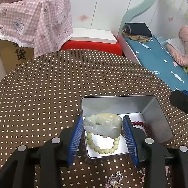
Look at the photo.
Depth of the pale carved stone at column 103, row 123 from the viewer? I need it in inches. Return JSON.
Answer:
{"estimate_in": 5}
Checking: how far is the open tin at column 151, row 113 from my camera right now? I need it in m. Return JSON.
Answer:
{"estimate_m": 0.22}
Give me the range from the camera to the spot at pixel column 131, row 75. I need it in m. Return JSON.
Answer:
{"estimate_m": 0.35}
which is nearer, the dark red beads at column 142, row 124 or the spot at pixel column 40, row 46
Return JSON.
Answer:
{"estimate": "dark red beads at column 142, row 124"}
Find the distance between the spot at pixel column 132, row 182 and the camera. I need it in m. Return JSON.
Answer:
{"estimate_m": 0.16}
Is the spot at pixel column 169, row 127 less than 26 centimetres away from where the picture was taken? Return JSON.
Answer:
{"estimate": true}
